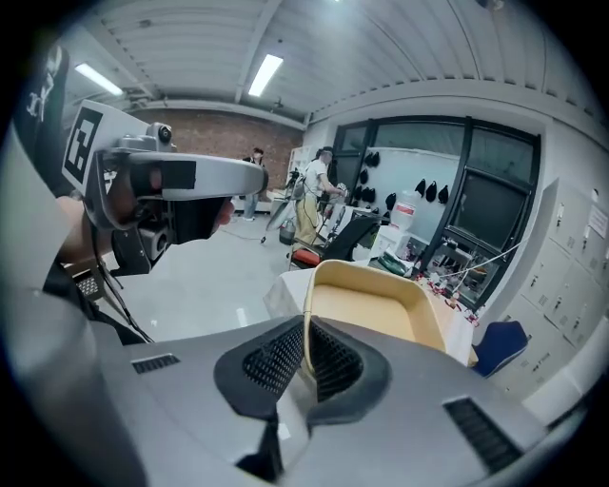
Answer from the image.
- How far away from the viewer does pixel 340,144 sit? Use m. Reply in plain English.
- Pixel 340,144 appears at a camera distance of 3.446 m.
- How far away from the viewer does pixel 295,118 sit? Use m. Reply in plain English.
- Pixel 295,118 appears at a camera distance of 3.749 m.
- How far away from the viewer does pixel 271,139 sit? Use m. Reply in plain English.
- Pixel 271,139 appears at a camera distance of 3.817 m.
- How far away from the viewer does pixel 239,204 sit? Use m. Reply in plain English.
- Pixel 239,204 appears at a camera distance of 3.897 m.
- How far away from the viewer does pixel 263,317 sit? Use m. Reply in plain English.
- Pixel 263,317 appears at a camera distance of 1.435 m.
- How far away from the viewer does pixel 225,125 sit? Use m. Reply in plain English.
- Pixel 225,125 appears at a camera distance of 3.079 m.
